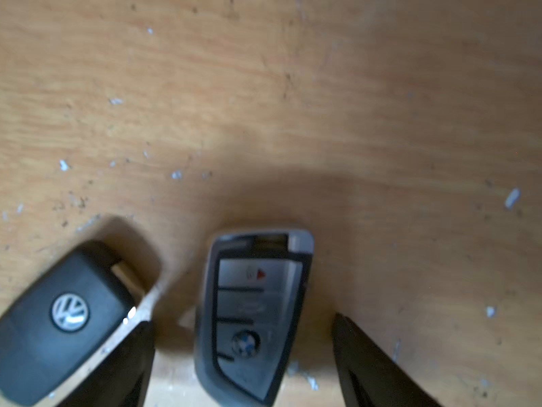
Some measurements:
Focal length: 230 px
Prompt: Distance, please: fingertips to the black key at (x=57, y=324).
A. 6.8 cm B. 10.1 cm
Response: A

